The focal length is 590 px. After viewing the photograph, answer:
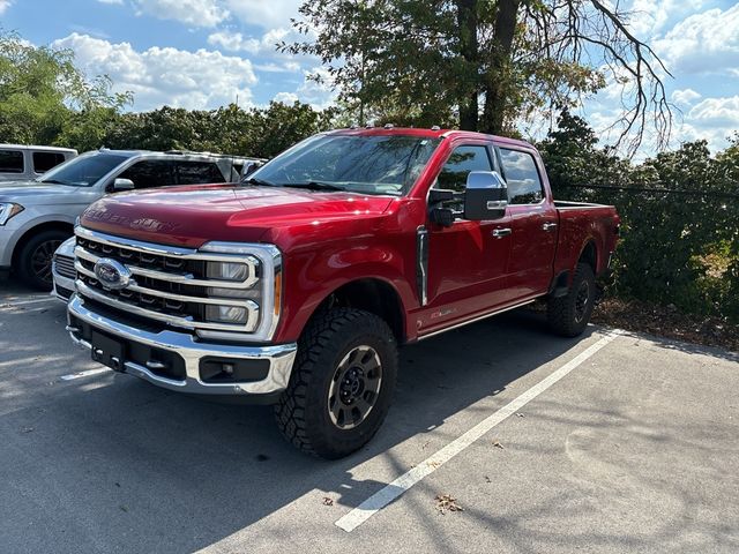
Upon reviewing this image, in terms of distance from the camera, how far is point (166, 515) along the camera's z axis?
2889 mm

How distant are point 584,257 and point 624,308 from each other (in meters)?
1.80

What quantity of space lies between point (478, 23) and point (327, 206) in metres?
7.61

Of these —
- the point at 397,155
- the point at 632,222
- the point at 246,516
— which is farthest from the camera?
the point at 632,222

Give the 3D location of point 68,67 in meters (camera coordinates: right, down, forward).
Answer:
(-13.00, -9.06, 25.33)

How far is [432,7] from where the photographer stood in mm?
8836

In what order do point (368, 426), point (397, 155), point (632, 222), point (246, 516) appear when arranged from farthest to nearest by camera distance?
point (632, 222)
point (397, 155)
point (368, 426)
point (246, 516)

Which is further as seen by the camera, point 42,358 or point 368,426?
point 42,358

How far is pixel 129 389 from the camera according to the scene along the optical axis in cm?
441

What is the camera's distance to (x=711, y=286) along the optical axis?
7.55 metres

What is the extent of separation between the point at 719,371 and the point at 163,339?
5.48 m

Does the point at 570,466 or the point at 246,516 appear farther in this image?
the point at 570,466

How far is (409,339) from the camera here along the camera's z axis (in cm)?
390

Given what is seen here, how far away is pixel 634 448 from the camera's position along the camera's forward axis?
3967 millimetres

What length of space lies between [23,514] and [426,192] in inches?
115

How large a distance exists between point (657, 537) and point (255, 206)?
2733 millimetres

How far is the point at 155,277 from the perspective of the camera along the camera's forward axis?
3086mm

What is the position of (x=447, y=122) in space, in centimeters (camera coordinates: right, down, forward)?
(133, -264, 1003)

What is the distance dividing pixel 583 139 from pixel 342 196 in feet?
22.4

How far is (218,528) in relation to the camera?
281 cm

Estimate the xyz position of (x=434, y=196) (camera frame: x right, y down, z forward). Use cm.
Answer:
(45, -55, 402)

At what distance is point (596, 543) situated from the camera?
2.89m

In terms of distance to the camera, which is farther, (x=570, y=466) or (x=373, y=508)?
(x=570, y=466)
